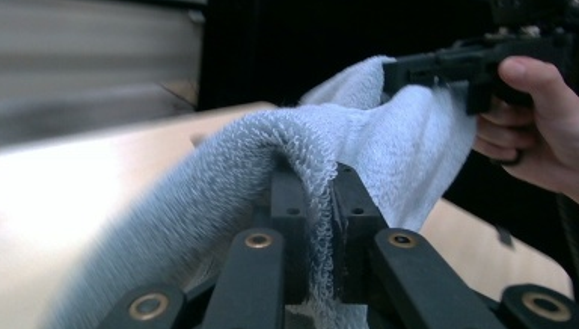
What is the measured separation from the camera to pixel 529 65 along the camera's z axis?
0.718 ft

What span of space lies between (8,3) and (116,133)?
42.28 inches

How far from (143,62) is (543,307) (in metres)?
1.78

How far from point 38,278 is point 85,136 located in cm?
23.4

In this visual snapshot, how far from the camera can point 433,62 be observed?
244mm

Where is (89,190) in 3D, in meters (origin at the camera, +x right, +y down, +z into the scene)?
(-0.222, 0.029, 0.356)

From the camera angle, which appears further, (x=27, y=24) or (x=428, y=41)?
(x=27, y=24)

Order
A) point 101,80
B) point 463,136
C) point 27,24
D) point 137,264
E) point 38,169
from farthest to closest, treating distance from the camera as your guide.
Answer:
point 101,80 → point 27,24 → point 38,169 → point 463,136 → point 137,264

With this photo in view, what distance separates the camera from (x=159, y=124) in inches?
20.50

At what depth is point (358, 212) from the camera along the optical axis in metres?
0.08

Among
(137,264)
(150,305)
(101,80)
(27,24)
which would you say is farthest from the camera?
(101,80)

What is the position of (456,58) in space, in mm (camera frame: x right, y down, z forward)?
(120, -77, 239)

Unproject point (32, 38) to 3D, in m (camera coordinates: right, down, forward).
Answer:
(-0.960, -0.470, 1.191)

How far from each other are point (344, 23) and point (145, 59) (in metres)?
1.01

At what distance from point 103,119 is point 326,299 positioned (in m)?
1.78

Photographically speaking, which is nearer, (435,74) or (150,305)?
(150,305)

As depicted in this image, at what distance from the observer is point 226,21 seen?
132.7 centimetres

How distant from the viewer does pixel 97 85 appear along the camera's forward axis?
1472 millimetres

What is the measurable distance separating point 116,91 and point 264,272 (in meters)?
1.75

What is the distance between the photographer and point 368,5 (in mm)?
1026

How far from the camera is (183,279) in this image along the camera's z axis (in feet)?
0.40

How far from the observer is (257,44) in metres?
1.28

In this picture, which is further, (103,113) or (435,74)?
(103,113)
